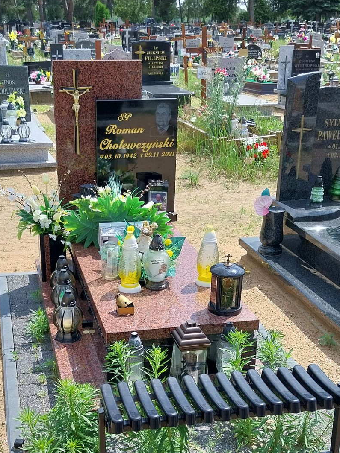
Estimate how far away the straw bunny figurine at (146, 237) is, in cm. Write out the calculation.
Endpoints: (151, 222), (141, 254)
Real size ≈ 16.7 cm
Apparent size = √((151 - 141)² + (254 - 222)²) = 34 px
Focal length ≈ 650 px
Depth = focal length · real size / apparent size = 650 · 16.7 / 34 = 319.3 cm
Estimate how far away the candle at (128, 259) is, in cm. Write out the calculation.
Endpoints: (129, 226), (129, 294)
Real size ≈ 30.9 cm
Apparent size = 294 - 226 = 68 px
Depth = focal length · real size / apparent size = 650 · 30.9 / 68 = 295.4 cm
